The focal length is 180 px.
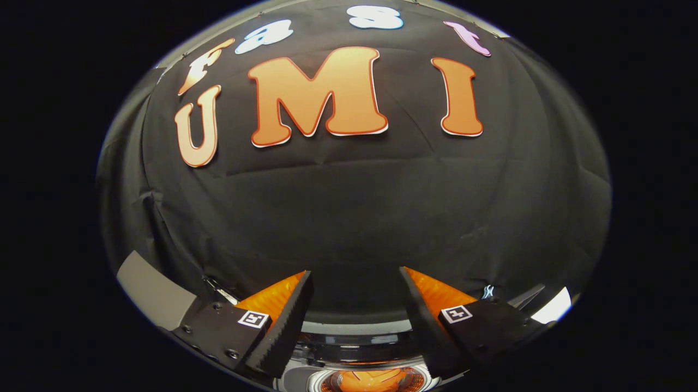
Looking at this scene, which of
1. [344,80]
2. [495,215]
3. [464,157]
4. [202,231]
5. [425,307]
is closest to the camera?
[425,307]

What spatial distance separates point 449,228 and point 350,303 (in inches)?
24.33

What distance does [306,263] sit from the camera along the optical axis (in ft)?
2.09

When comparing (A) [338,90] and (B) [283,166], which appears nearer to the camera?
(A) [338,90]

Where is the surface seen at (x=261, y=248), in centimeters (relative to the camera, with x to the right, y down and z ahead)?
(-36.8, 20.4, 62.1)

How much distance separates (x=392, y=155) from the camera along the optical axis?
0.46m

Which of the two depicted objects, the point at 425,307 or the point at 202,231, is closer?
the point at 425,307

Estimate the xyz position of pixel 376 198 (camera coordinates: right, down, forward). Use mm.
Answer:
(65, -14, 512)

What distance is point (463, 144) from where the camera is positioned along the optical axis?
43.1cm

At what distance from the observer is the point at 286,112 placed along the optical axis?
1.324 ft

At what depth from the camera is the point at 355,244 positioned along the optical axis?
585 mm

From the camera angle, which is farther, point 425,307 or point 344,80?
point 344,80

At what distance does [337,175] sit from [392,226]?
0.25m

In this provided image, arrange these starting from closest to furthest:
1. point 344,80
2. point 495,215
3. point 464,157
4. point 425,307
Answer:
point 425,307 → point 344,80 → point 464,157 → point 495,215

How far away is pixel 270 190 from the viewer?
0.51m

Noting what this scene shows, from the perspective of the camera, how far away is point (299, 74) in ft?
1.15

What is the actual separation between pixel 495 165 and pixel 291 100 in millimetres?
675

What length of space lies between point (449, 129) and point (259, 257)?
2.845ft

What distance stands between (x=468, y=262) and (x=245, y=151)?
1014 mm

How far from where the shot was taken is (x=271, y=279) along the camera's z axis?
0.71m

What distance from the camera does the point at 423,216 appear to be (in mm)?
537

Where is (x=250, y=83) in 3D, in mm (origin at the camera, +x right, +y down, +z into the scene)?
(-314, -419, 354)

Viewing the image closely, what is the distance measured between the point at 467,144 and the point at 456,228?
1.092 ft
